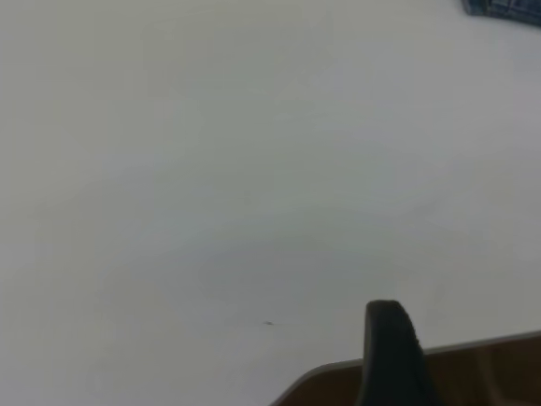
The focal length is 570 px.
**Question:** Which is the more distant of the surface at (404, 195) and the pants seen at (525, 1)?
**Answer:** pants seen at (525, 1)

**Question:** From this vantage point, how far off is the surface at (159, 203), in centimeters?
**Answer:** 43.5

**Question:** Along the viewing direction, how far away is the surface at (237, 213), in centimeters?
**Answer:** 41.9

**Question:** What distance separates the surface at (378, 295) from the camera, in centimeters?
**Answer:** 36.9

**Question:** Can you tell how far the surface at (43, 288) is from the camera, in centimeters?
**Answer:** 41.3

